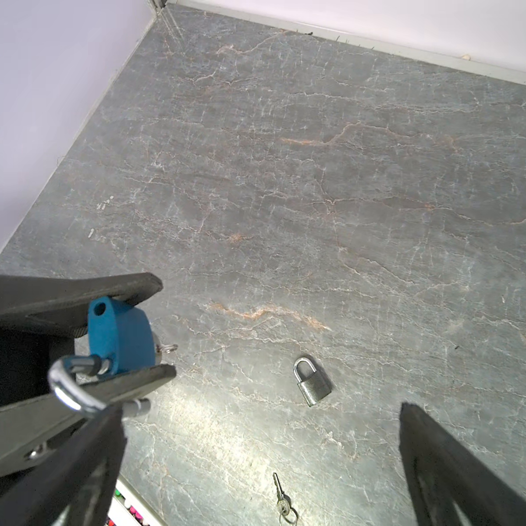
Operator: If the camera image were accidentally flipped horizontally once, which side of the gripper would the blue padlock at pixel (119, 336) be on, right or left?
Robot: Right
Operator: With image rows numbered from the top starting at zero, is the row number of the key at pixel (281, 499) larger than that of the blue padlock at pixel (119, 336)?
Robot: Yes
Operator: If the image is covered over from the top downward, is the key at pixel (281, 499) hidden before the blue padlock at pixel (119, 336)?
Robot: No
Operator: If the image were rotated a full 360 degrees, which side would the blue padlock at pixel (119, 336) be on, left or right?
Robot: Left
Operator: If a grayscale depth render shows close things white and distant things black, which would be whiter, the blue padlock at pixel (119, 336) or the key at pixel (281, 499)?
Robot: The blue padlock
